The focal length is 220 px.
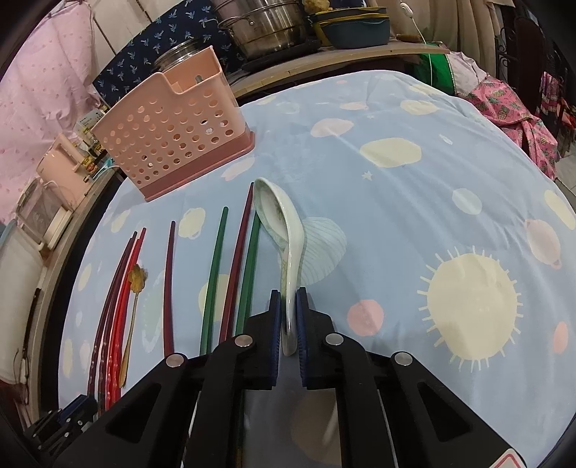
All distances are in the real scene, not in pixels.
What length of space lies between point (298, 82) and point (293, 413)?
62.8cm

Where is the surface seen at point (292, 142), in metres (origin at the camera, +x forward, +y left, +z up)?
(0.224, -0.004, 0.107)

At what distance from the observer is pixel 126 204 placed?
309 millimetres

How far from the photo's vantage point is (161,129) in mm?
205

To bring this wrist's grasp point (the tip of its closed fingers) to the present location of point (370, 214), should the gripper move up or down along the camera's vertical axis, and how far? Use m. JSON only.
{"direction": "up", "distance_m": 0.055}

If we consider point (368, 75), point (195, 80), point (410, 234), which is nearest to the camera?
point (410, 234)

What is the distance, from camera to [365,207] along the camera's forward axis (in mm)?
142

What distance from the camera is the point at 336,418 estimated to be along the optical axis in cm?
8.0

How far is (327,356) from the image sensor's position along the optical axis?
72 millimetres

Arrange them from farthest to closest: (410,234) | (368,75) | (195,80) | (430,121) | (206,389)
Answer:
(368,75)
(195,80)
(430,121)
(410,234)
(206,389)

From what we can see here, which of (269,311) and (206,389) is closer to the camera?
(206,389)

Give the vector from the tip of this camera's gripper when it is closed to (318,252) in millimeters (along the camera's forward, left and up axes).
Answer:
(7, -16, 30)

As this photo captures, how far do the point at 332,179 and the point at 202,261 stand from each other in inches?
4.76

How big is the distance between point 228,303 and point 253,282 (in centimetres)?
2.2

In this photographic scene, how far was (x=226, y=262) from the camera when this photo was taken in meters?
0.157

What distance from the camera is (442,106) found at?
190 mm

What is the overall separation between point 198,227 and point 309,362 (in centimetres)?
16.1

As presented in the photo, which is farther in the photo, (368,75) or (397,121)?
(368,75)

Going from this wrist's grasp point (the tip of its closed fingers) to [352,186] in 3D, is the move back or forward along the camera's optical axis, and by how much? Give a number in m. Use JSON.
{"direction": "forward", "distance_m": 0.027}

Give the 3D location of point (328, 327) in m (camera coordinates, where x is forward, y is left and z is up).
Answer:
(0.088, -0.016, -0.036)

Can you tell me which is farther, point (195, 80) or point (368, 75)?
point (368, 75)

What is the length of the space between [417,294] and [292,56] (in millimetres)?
778

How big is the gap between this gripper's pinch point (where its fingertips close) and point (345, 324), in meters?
0.036

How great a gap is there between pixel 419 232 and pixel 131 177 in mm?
341

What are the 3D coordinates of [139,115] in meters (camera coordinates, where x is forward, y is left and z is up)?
(0.182, 0.172, 0.145)

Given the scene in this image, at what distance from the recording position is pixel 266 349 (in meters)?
0.076

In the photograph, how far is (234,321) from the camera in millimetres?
129
